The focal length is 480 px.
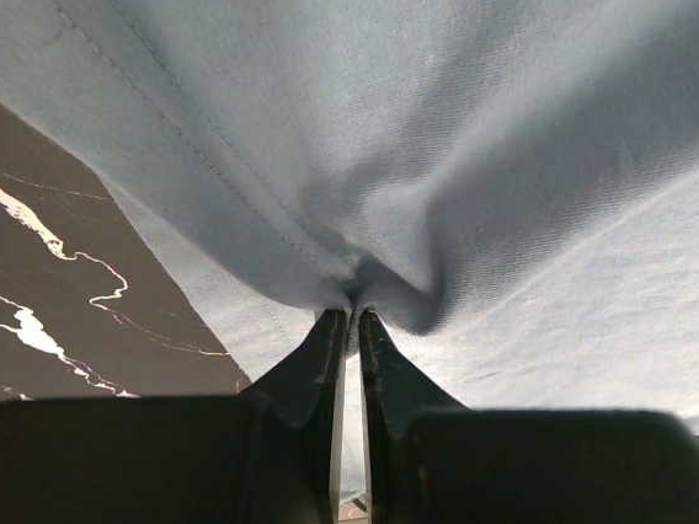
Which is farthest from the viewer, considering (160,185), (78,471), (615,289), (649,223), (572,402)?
(572,402)

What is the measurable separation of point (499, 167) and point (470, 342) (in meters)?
0.087

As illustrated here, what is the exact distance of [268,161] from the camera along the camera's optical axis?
0.123 metres

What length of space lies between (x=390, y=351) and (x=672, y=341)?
160 millimetres

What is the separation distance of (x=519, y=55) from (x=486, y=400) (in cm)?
17.0

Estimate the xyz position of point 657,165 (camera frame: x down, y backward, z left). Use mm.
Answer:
(-26, -125, -82)

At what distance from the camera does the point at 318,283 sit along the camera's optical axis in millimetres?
152

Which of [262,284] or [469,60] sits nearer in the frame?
[469,60]

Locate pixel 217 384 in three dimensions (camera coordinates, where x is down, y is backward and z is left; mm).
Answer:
(52, -206, 56)

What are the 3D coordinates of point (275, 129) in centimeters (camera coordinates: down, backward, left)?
(-3.2, -11.6, 1.8)

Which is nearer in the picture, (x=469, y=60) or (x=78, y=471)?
(x=78, y=471)

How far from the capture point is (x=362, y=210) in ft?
0.438

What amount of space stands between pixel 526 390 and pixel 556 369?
2.0 cm

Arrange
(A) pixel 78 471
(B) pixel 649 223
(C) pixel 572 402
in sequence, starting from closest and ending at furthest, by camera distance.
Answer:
(A) pixel 78 471, (B) pixel 649 223, (C) pixel 572 402

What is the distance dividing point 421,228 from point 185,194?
0.067m

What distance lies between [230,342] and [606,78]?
147mm

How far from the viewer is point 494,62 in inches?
4.22

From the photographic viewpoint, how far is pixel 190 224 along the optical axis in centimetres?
13.6

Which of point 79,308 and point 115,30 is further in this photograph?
point 79,308

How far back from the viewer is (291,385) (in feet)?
0.281

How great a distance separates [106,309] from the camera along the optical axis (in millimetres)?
163

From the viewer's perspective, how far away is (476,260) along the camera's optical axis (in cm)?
14.4

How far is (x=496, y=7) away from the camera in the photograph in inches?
3.92
